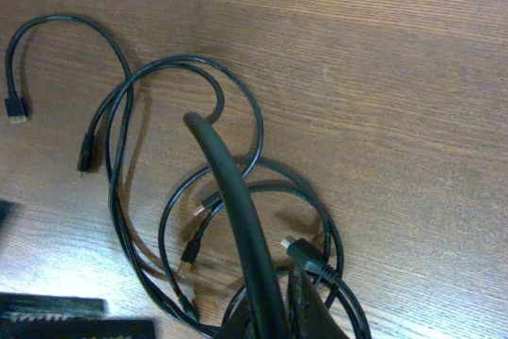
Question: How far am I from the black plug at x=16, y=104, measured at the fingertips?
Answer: around 38.4 centimeters

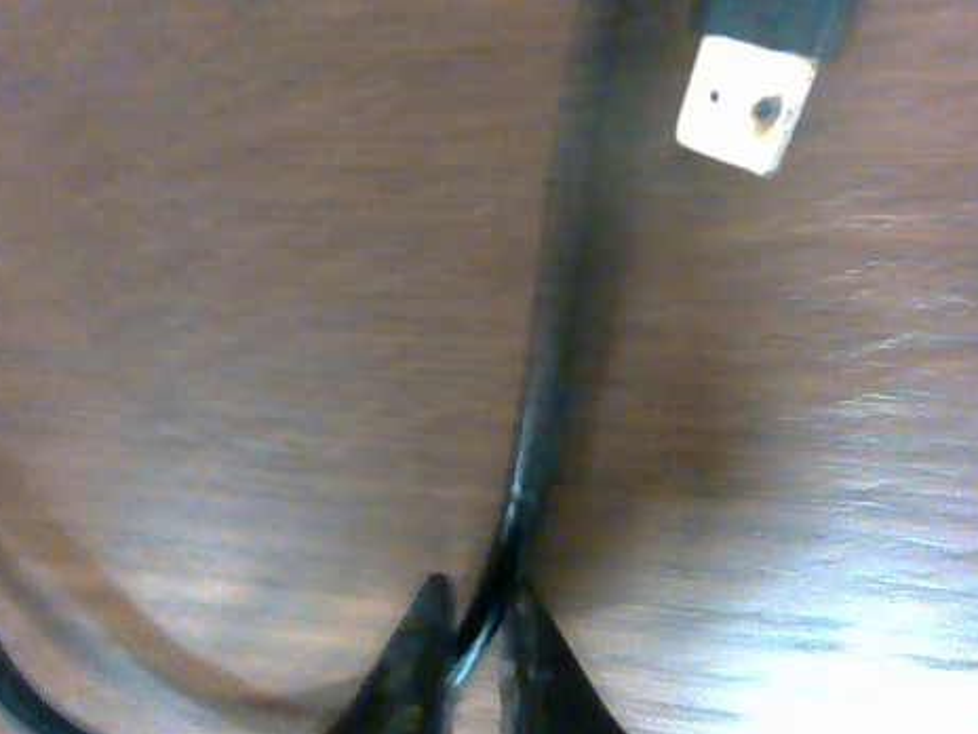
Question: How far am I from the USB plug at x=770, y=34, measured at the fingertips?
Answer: around 8.5 centimeters

